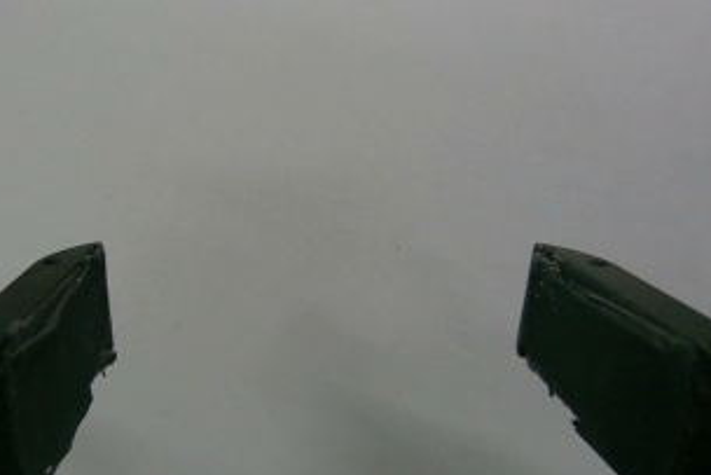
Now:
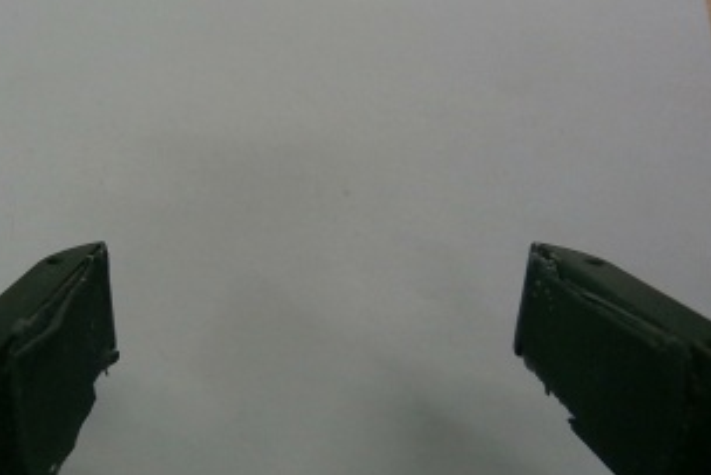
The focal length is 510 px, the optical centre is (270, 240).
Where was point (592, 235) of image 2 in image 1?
hidden
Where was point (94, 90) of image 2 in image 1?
[167, 142]
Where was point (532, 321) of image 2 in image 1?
on the gripper
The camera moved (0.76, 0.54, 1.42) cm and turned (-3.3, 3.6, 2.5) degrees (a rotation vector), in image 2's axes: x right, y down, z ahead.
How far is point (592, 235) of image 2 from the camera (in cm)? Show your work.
In image 1: hidden, so can't triangulate
Estimated depth: about 15.0 cm
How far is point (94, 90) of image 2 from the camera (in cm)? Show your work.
In image 1: (167, 142)
Lens distortion: small
Without the rotation = (167, 142) rotated by (3.3, -3.6, -2.5) degrees = (127, 115)
Disparity in x = 127 - 94 = 33 px
Pixels from centre = 127 - 270 = -143 px
Depth = (focal length * move right - pixels from centre * move ahead) / disparity = (510 * 0.76 - (-143) * 1.42) / 33 = (387.6 - (-203.06)) / 33 = 590.66 / 33 = 17.9 cm
